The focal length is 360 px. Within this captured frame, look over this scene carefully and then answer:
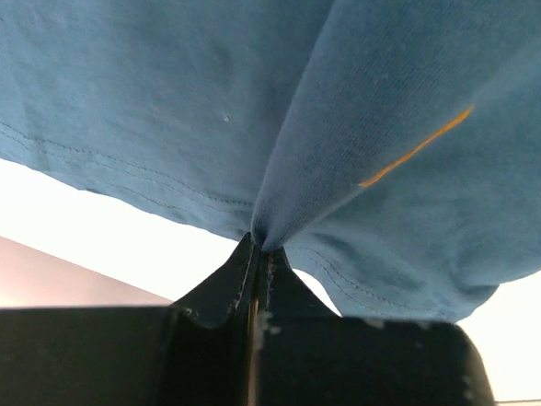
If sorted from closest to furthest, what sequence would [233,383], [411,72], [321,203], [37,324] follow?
[37,324] < [233,383] < [411,72] < [321,203]

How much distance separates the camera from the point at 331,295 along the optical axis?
0.194 metres

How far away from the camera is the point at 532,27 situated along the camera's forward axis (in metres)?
0.075

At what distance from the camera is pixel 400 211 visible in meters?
0.129

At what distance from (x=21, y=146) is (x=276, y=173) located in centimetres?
11.9

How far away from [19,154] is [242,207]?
0.338ft

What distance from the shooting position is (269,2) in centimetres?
8.8

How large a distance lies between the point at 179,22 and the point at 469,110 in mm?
81

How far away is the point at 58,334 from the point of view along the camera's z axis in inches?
1.27

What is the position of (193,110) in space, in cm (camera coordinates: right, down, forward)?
(-2.6, -3.1, 12.2)

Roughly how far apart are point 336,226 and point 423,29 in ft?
0.262

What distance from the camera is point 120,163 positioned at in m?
0.154

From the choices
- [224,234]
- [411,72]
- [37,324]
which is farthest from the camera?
[224,234]

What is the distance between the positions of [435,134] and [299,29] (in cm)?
4.8

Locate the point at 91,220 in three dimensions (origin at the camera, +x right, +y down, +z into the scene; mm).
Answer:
(-100, 10, 204)

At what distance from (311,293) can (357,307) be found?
11.6 cm

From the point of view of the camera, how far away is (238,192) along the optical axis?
148mm

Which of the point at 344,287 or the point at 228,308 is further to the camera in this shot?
the point at 344,287

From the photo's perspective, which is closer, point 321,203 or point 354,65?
point 354,65

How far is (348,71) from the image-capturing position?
8.8 centimetres

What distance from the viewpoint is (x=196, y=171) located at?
0.146 metres

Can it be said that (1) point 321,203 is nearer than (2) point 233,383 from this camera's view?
No

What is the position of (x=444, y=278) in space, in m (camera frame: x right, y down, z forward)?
(0.075, 0.032, 0.153)
